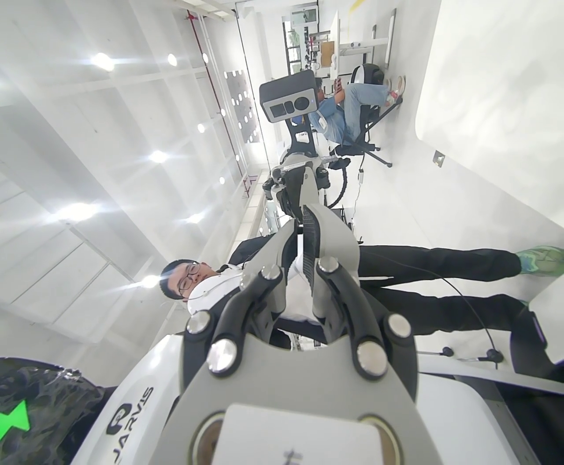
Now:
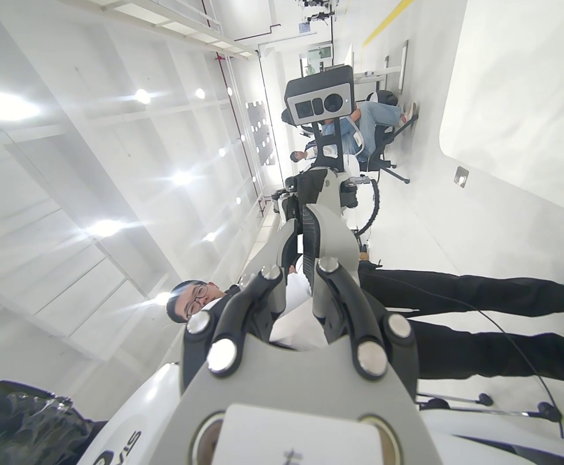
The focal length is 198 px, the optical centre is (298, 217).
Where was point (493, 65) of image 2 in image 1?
[463, 56]
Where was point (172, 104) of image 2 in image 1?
[140, 72]
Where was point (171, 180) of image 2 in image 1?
[147, 159]
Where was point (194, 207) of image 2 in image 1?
[174, 188]
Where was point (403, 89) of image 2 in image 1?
[389, 63]
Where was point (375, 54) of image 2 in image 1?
[362, 22]
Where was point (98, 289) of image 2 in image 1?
[80, 274]
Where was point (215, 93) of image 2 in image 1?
[189, 59]
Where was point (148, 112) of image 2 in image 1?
[113, 80]
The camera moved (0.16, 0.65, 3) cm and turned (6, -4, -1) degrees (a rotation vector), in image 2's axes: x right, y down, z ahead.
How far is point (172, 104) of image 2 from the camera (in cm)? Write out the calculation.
Match in image 1: (140, 72)
Lens distortion: small
Without the rotation = (140, 72) rotated by (-6, 4, 1) degrees = (173, 105)
Parallax in x = 173 − 172 = 1 px, too small to triangulate
Depth ≈ 397.5 cm
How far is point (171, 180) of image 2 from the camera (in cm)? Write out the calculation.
Match in image 1: (147, 159)
Lens distortion: small
Without the rotation = (147, 159) rotated by (-6, 4, 1) degrees = (172, 181)
Parallax in x = 172 − 171 = 1 px, too small to triangulate
Depth ≈ 380.5 cm
